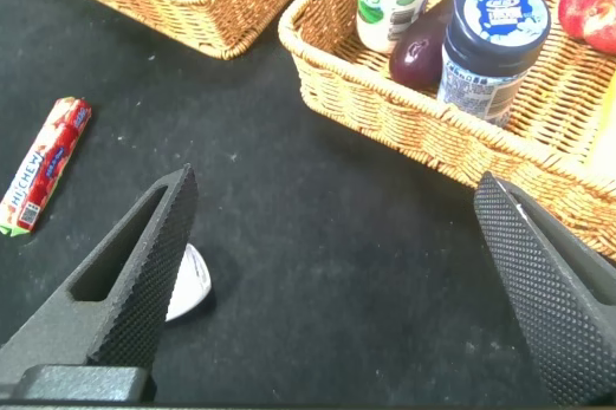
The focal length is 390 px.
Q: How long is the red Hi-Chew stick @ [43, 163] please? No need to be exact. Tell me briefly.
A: The longest side of the red Hi-Chew stick @ [43, 163] is approximately 5 inches.
